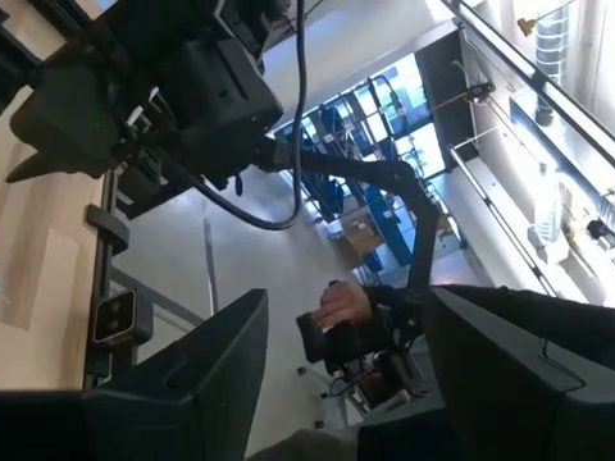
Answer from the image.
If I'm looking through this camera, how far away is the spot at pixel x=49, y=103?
Roughly 25.0 cm.
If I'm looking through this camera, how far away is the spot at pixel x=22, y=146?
Roughly 41.5 cm.
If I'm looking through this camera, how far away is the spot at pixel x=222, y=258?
Roughly 276.3 cm.
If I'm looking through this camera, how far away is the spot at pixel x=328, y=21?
Roughly 420.5 cm.
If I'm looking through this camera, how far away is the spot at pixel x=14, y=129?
Roughly 25.4 cm.
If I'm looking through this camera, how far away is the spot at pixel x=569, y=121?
Roughly 246.1 cm.
